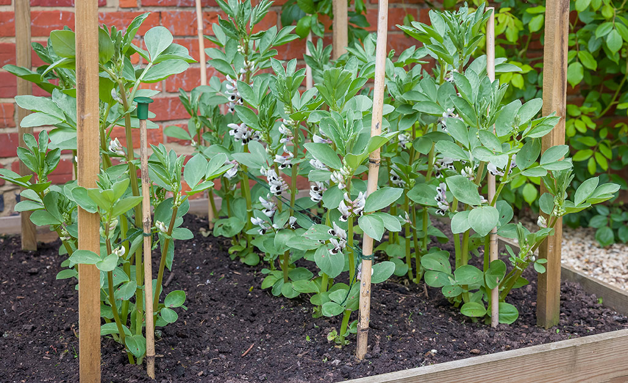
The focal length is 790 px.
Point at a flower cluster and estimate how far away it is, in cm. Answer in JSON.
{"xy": [233, 92], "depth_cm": 185.7}
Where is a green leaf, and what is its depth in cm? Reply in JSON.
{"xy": [324, 154], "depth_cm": 147.4}
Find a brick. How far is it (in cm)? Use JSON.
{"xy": [127, 19], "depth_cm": 233.8}
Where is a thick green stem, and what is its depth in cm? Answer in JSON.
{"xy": [162, 260], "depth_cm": 151.3}
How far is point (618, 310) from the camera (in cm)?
188.2
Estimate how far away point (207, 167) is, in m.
1.472
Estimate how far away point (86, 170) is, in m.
1.350
